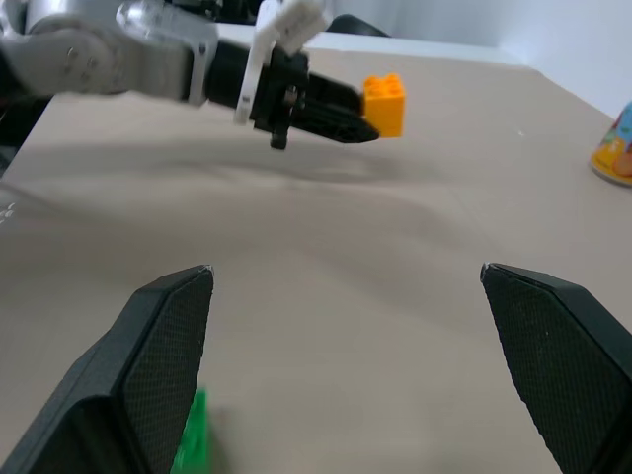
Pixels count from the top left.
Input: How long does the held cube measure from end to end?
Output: ~5.4 centimetres.
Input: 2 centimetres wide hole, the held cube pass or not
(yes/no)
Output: No.
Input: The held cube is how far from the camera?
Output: ~33.2 centimetres.
